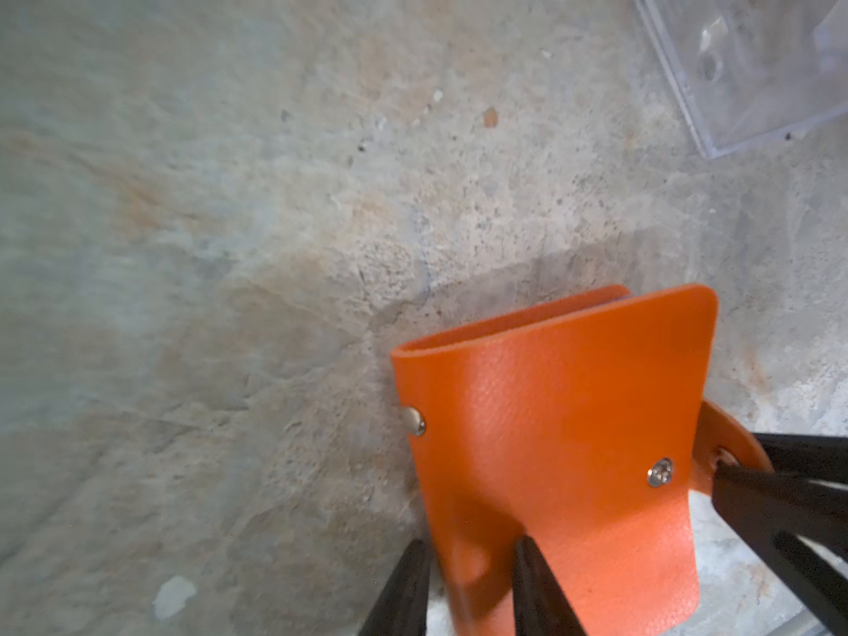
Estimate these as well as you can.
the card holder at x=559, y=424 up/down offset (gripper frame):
up by 1.4 inches
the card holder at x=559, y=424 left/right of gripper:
right
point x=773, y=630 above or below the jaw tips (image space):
below
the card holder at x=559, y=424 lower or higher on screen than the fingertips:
higher
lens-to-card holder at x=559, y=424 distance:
3.3 inches
